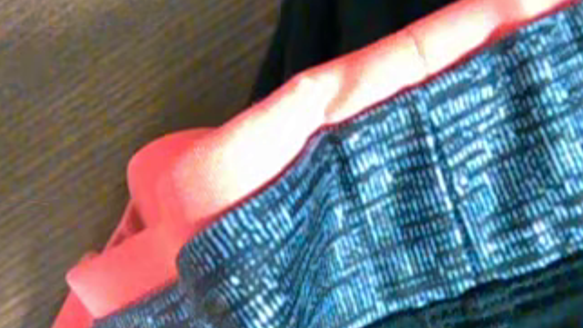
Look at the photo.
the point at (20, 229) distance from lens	15 centimeters
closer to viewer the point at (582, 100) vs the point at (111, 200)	The point at (582, 100)
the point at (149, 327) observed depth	13 centimeters
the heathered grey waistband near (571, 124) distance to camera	13 centimeters
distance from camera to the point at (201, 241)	11 centimeters
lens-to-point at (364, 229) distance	13 centimeters
